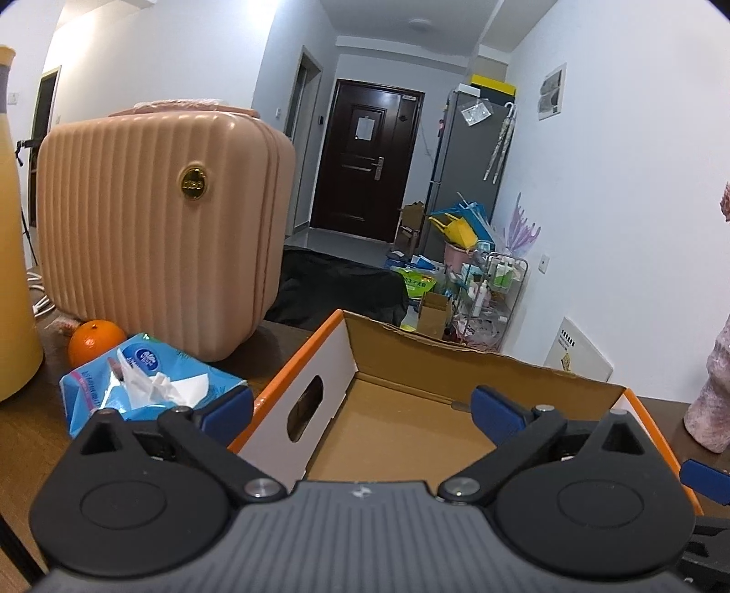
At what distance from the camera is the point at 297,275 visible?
1.131 meters

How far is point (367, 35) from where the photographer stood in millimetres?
3244

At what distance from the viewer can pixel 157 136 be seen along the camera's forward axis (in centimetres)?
21.8

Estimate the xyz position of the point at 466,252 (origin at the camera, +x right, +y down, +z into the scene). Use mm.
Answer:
(698, -356, 2238)

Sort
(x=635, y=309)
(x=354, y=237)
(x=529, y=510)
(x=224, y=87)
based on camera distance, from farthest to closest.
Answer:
1. (x=354, y=237)
2. (x=224, y=87)
3. (x=635, y=309)
4. (x=529, y=510)

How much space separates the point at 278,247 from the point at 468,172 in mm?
2576

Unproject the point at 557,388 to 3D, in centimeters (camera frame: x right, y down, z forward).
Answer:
(19.7, 8.6, 30.1)

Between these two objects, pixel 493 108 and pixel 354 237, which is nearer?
pixel 493 108

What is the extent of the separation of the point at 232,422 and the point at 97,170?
0.934 ft

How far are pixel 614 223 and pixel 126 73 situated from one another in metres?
3.688

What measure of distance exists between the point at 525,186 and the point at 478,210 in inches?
16.54

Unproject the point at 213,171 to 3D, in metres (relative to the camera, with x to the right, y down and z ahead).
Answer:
(-0.114, -0.102, 0.228)

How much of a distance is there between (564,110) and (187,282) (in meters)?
1.989

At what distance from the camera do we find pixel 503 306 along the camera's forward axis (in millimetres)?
1851

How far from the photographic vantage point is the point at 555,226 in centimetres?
147.6

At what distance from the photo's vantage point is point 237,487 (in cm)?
5.9

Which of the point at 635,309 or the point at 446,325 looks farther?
the point at 446,325

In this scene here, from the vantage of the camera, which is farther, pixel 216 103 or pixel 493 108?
pixel 493 108

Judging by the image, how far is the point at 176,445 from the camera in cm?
7.4

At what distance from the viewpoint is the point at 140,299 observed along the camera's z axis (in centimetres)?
27.4

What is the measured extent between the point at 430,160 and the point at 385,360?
4.238m

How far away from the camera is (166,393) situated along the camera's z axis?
0.182 meters

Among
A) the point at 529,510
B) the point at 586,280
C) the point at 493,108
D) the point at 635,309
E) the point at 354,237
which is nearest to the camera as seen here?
the point at 529,510
